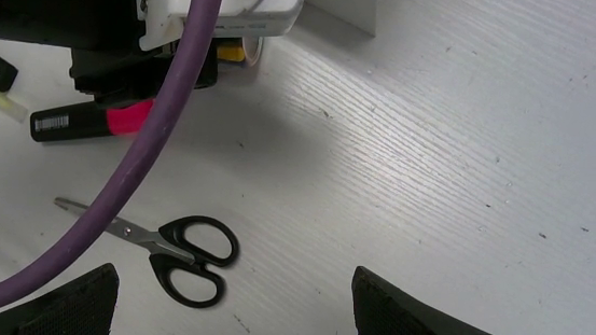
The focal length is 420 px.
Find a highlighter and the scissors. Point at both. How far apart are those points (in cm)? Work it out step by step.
Highlighter: pixel (80, 121), depth: about 31.4 cm
Scissors: pixel (172, 252), depth: about 30.4 cm
Gap across the image: about 12.1 cm
Depth gap = 31.4 - 30.4 = 1.0 cm
Total distance = sqrt(gap across the image^2 + depth gap^2) = sqrt(12.1^2 + 1.0^2) = 12.1 cm
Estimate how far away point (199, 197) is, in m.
0.30
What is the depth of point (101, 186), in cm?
32.5
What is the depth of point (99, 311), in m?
0.13
